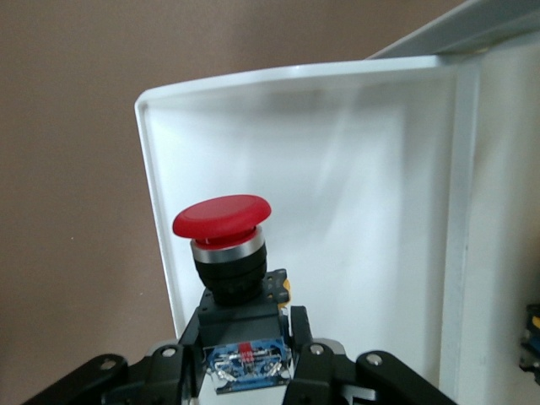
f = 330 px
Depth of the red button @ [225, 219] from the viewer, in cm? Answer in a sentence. The red button @ [225, 219] has a depth from the camera of 12.9 centimeters.
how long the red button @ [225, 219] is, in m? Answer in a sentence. A ruler laid along the red button @ [225, 219] would read about 0.040 meters.
